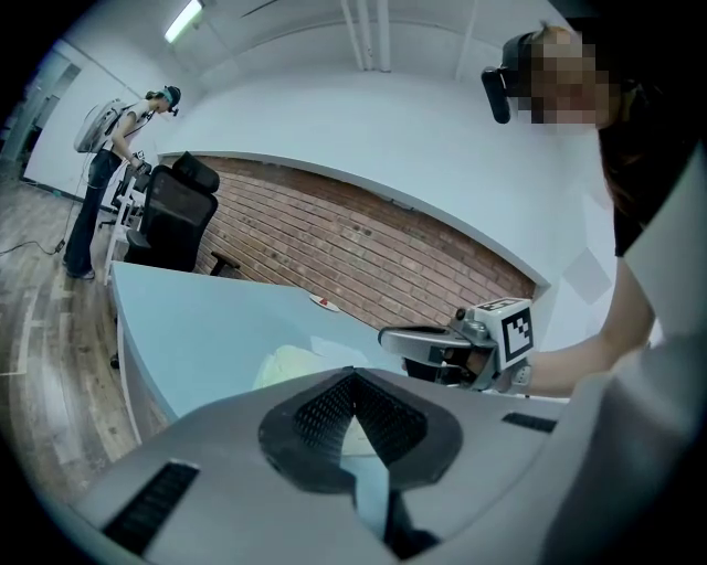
farther from camera: the spot at (475, 339) than the spot at (315, 141)?
No.
Looking at this photo, what's the depth of the spot at (348, 295)? Give it in inches.
34.7 inches.
Where along the depth axis is the spot at (209, 191), counting from the camera? Give it in inches.
32.5 inches.
Find the real distance, not the image one, between the spot at (355, 181) and the spot at (475, 339). Give it in inches.
37.1 inches.
